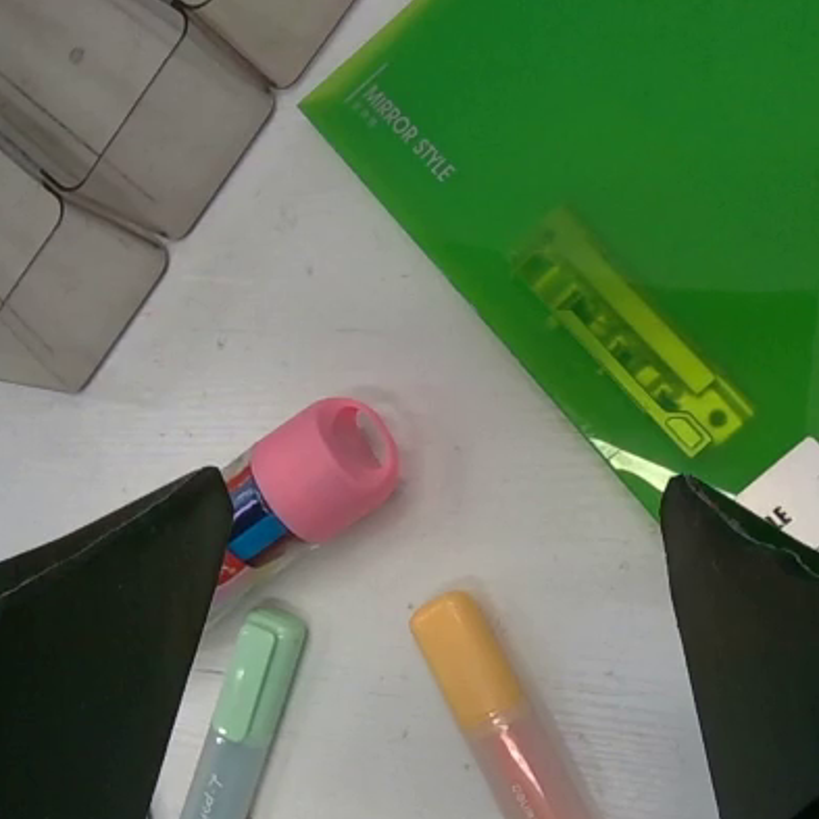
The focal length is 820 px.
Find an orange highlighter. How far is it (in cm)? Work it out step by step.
Location: (509, 747)
Opposite edges: (483, 766), (549, 732)
Apparent size = sqrt((549 - 483)**2 + (766 - 732)**2) = 74 px
Physical size ~ 2.4 cm
Depth = focal length * physical size / apparent size = 820 * 2.4 / 74 = 26.6 cm
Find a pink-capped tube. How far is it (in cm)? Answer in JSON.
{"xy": [311, 476], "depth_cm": 26.4}
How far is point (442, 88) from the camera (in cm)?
30.6
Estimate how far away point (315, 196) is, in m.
0.328
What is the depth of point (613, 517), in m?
0.272
